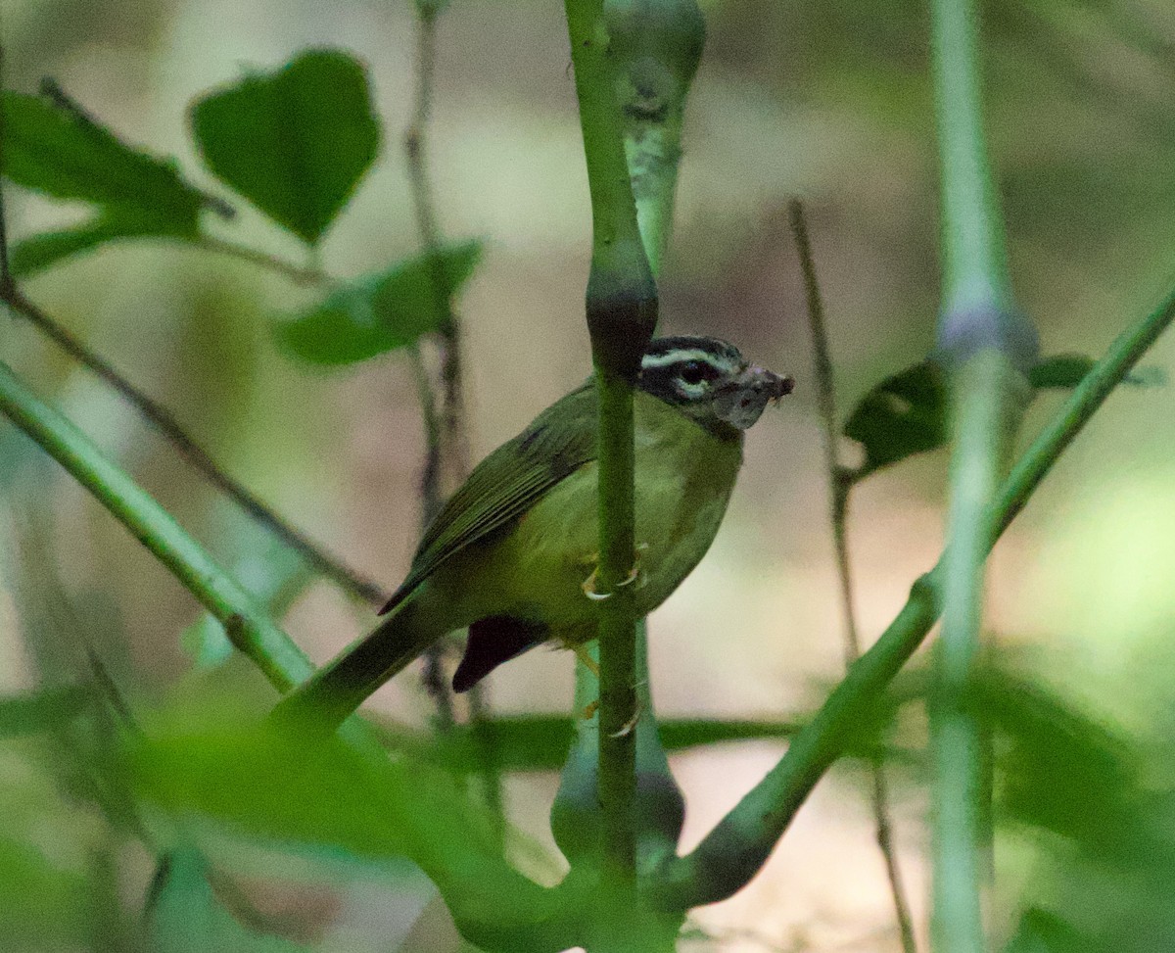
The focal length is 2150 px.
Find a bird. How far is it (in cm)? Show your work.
Pixel: (553, 522)
Edge pixels: (289, 709), (769, 370)
Span in the image = √((769 − 289)² + (709 − 370)²) = 588 px
Real span ≈ 11.5 cm
Depth = focal length × real span ÷ span in the image = 2150 × 11.5 ÷ 588 = 42.0 cm
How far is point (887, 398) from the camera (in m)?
0.373
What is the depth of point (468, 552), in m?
0.430
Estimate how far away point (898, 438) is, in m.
0.371
